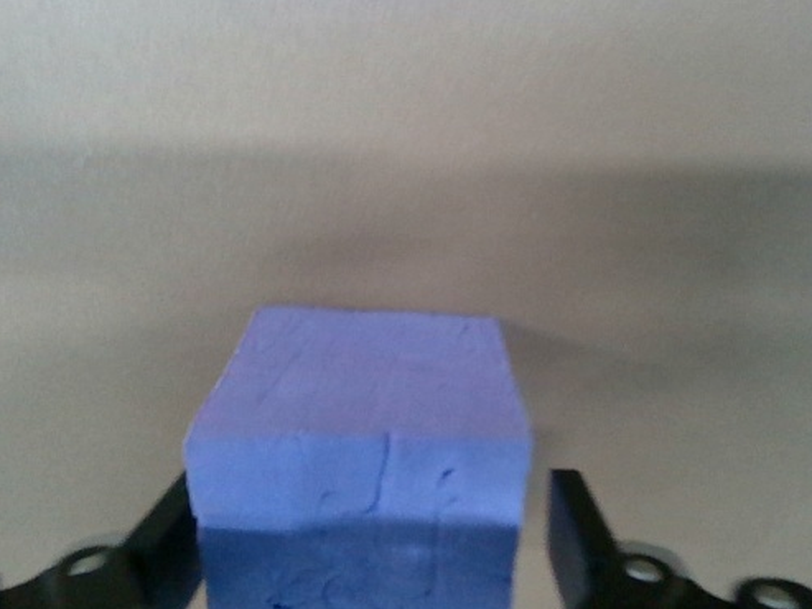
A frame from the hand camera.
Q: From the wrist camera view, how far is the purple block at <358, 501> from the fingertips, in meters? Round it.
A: 0.06
